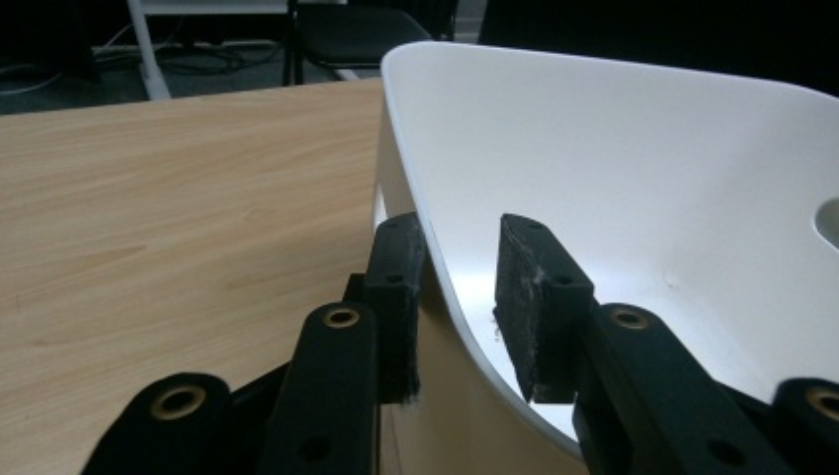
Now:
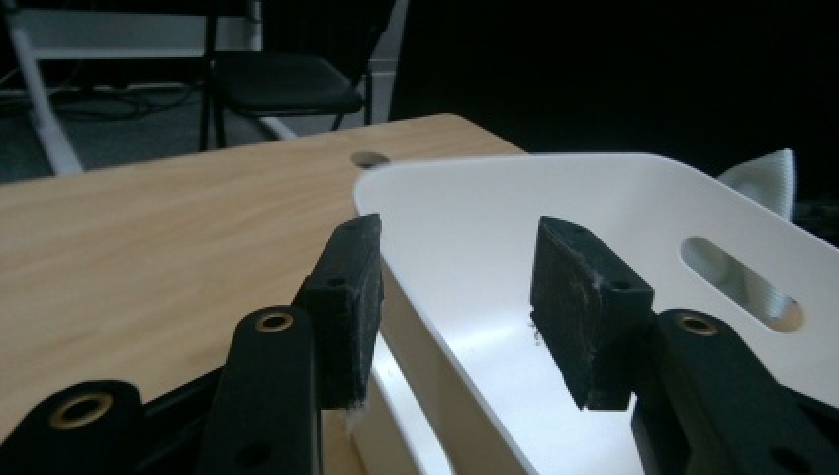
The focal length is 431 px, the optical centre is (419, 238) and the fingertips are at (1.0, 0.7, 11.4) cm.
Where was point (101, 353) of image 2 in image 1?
[146, 268]
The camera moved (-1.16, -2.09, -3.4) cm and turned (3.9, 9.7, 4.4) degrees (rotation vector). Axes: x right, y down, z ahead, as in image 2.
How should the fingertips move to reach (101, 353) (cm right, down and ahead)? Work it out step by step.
In image 1: (146, 268)
Lens distortion: small
With the camera's turn undone = (146, 268) rotated by (-3.9, -9.7, -4.4) degrees = (32, 331)
Disparity in x = 32 - 101 = -69 px
Pixels from centre = 32 - 419 = -387 px
Depth = (focal length · move right - pixels from centre · move ahead) / disparity = (431 · (-1.16) - (-387) · (-3.4)) / (-69) = (-499.96 - 1315.8) / (-69) = -1815.76 / (-69) = 26.3 cm
Right of the camera ≈ -19.6 cm
Down from the camera ≈ 7.1 cm
Offset = (right, down, depth) - fingertips = (-19.6, 7.1, 26.3) - (1.0, 0.7, 11.4) = (-20.6, 6.4, 14.9) cm
If I closed now, would that point be between the fingertips? no
